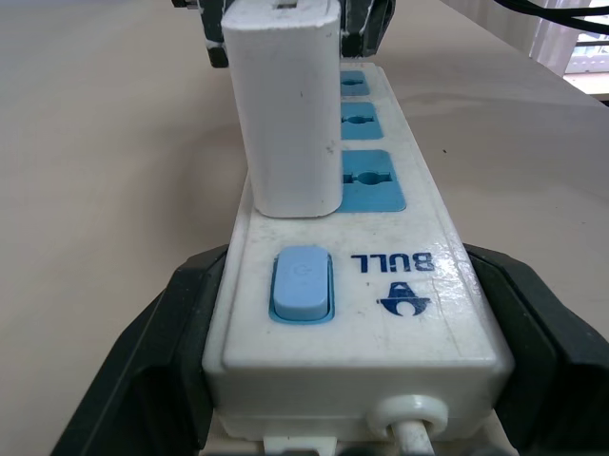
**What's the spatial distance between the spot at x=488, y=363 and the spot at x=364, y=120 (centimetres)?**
10.2 cm

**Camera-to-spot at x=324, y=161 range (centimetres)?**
8.4 cm

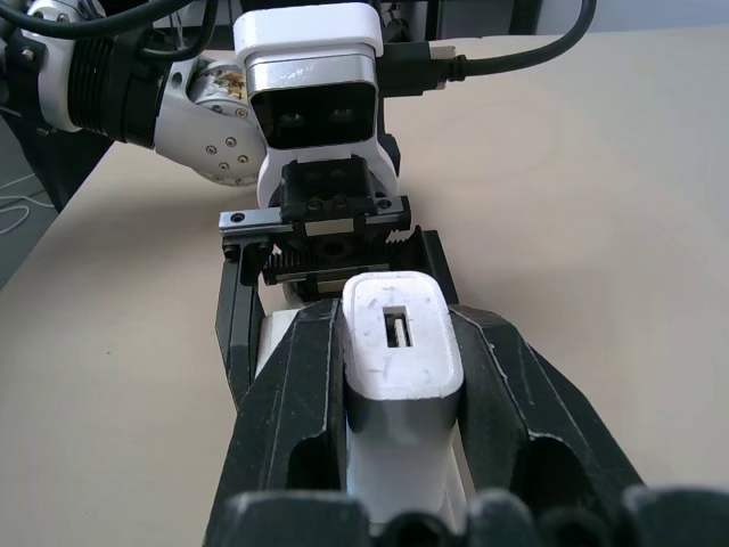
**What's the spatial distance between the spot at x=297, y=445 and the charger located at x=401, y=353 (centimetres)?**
3.2 cm

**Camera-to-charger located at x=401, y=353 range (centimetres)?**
8.5 cm

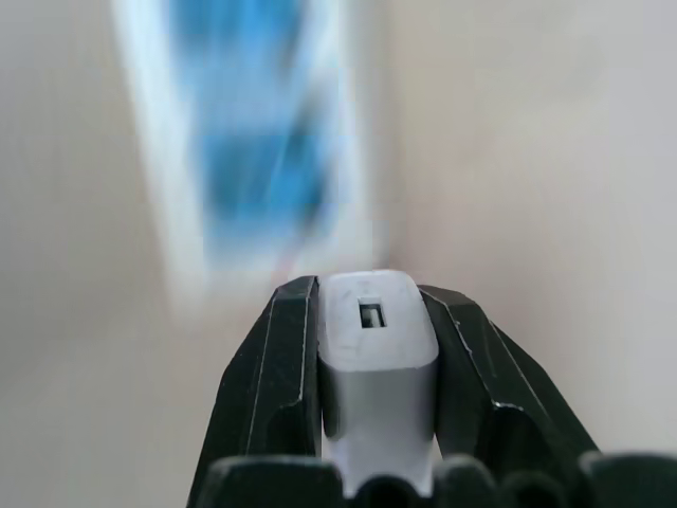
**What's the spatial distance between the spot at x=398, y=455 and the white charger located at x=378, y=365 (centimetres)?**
2.2 cm

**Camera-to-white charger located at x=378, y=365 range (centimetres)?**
7.3 cm

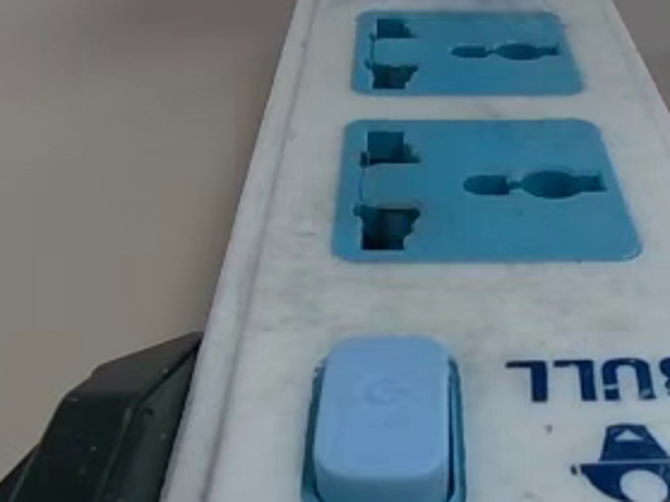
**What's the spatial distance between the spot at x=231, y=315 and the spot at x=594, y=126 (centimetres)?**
5.9 cm

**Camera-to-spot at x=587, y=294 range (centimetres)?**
9.3 cm

